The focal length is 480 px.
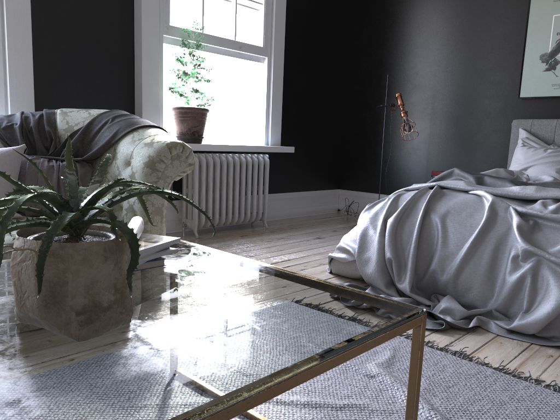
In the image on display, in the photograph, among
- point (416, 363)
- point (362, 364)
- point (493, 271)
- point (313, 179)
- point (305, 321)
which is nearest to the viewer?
point (305, 321)

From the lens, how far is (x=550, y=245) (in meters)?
2.59

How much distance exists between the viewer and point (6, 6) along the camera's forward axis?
353 centimetres

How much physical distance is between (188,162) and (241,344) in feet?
7.20

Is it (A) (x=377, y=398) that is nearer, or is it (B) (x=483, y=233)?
(A) (x=377, y=398)

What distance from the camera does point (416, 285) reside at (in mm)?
3004

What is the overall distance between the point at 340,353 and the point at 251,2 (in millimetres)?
5033

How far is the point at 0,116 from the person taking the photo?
3.21 metres

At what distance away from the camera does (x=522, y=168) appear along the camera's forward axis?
4528mm

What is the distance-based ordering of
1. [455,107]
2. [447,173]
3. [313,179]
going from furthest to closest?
[313,179] → [455,107] → [447,173]

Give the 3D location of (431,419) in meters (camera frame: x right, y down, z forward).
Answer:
(0.53, 0.70, 1.69)

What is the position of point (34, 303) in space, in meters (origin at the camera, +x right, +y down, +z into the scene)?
(-0.46, 0.16, 0.90)

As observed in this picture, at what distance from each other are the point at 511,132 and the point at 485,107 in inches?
18.5

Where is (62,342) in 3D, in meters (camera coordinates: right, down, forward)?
(-0.41, 0.23, 0.92)

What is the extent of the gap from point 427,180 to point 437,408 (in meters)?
4.56

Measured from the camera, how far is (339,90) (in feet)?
21.9

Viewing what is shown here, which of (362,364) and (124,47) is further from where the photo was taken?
(124,47)

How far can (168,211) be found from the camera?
4.91 meters

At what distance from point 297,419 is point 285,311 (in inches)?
29.1

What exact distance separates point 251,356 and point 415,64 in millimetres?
5814

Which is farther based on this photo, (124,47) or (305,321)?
(124,47)

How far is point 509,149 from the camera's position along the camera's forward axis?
519 cm

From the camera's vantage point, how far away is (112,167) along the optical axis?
3106 mm
